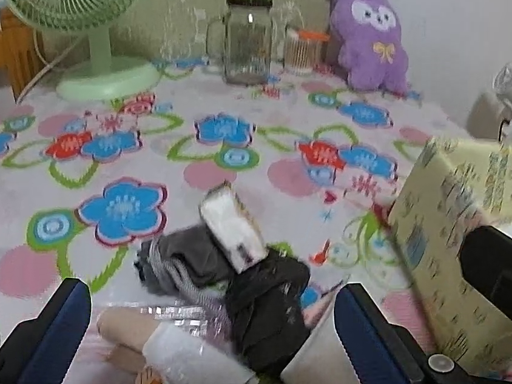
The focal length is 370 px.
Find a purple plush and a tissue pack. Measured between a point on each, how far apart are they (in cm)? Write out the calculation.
Purple plush: pixel (370, 39), depth ≈ 55.8 cm
Tissue pack: pixel (231, 226), depth ≈ 23.3 cm
Gap across the image ≈ 37.4 cm
Depth gap = 55.8 − 23.3 = 32.5 cm
Straight-line distance = √(gap across the image² + depth gap²) = √(37.4² + 32.5²) = 49.5 cm
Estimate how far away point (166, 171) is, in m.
0.382
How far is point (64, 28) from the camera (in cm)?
44.5
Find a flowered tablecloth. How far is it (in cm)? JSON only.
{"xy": [97, 159], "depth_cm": 40.0}
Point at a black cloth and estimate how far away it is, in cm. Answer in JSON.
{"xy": [267, 306], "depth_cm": 20.6}
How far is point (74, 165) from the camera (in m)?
0.391
